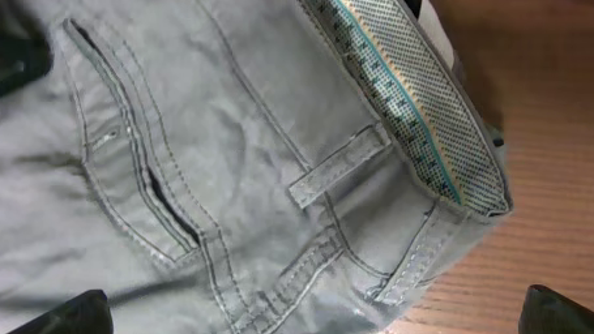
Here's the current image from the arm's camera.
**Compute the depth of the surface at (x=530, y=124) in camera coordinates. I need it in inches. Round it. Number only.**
8

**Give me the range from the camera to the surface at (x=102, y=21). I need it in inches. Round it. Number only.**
8

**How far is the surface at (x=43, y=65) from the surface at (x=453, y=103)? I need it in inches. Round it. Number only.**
7

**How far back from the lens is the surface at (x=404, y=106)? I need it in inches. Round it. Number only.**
7

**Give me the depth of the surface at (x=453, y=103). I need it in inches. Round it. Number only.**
6

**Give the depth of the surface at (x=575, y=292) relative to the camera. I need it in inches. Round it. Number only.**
8

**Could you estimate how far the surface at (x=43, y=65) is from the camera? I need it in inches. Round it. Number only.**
8

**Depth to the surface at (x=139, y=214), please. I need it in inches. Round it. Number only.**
8

